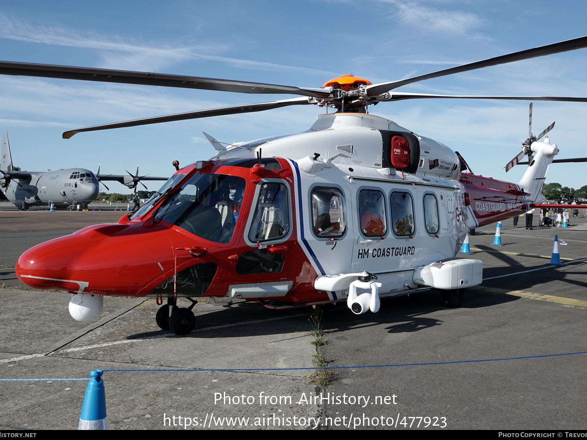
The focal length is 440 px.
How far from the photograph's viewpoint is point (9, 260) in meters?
12.6

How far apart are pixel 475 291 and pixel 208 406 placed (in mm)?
7341

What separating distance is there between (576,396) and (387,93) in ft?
17.5

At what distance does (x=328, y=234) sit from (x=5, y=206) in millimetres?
69374

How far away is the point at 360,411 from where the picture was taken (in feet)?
12.5

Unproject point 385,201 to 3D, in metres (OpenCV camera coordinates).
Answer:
(1.49, -0.29, 7.10)

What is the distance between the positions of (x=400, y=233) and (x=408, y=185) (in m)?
0.90

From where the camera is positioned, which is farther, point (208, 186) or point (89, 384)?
point (208, 186)

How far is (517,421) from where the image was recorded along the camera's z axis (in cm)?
361

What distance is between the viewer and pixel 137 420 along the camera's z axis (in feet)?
11.8

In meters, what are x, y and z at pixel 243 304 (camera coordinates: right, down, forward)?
(-0.88, 1.49, 7.81)

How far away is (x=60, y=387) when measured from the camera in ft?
14.0

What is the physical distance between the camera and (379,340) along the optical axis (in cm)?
582

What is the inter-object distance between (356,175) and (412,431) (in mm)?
4090

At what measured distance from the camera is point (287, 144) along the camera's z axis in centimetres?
675

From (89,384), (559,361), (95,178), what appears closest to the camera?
(89,384)

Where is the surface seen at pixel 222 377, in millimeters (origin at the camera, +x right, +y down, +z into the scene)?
(-716, 1602, 4505)

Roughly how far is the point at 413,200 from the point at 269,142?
2703mm

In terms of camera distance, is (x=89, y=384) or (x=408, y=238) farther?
(x=408, y=238)

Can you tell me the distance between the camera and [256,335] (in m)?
6.01

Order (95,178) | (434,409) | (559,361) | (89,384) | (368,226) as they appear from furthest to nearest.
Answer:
(95,178), (368,226), (559,361), (434,409), (89,384)

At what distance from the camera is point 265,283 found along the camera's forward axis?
5848mm

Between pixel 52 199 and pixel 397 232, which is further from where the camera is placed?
pixel 52 199
